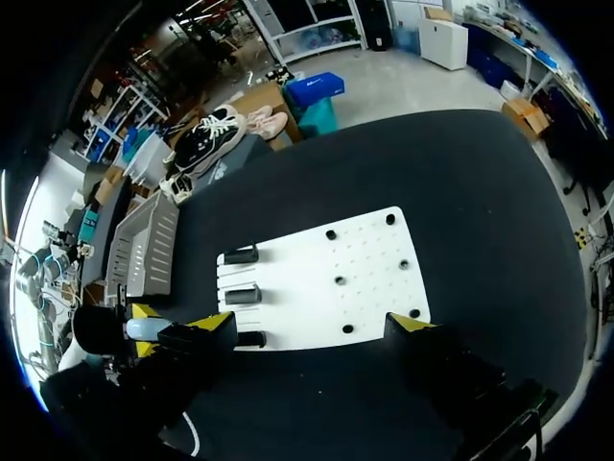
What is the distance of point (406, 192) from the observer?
0.852 ft

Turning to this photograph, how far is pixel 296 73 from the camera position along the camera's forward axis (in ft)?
3.959

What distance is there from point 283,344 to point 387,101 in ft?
5.870

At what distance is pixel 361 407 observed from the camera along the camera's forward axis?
191 millimetres

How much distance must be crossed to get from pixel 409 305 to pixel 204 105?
3.763 m

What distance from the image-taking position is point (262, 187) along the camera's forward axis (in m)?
0.349

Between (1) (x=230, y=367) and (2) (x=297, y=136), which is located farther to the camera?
(2) (x=297, y=136)

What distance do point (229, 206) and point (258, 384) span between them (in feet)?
1.044

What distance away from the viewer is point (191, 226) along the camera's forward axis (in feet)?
1.283

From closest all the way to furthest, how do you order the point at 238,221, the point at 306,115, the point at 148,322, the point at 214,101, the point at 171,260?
the point at 148,322 → the point at 238,221 → the point at 171,260 → the point at 306,115 → the point at 214,101

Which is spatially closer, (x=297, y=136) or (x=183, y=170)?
(x=183, y=170)

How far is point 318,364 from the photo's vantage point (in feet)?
0.746

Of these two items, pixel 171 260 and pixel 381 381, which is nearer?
pixel 381 381

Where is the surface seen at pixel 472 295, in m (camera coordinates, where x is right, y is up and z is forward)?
(0.203, -0.068, 0.189)

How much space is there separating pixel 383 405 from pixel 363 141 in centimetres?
40.3

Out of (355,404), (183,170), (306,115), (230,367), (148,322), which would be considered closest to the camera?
(148,322)

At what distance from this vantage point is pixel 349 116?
4.381 ft

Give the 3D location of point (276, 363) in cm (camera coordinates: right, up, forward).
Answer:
(-4.8, -17.2, 24.4)

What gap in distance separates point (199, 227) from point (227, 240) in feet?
0.336

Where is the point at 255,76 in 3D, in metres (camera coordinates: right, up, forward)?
(-0.846, 2.509, 2.239)

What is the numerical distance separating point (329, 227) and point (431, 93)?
6.198 ft

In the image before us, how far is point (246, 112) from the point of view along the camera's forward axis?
0.908 metres

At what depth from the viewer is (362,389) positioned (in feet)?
0.654
